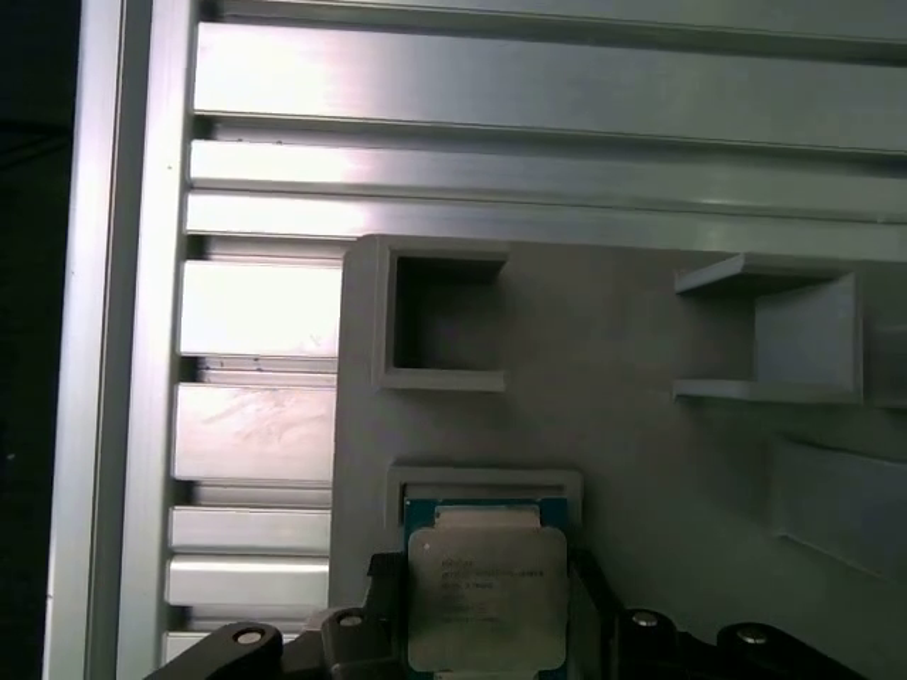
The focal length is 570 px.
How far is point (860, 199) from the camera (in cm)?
19.5
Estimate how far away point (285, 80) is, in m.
0.186
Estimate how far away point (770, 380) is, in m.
0.176
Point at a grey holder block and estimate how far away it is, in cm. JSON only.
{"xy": [808, 319], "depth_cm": 15.8}
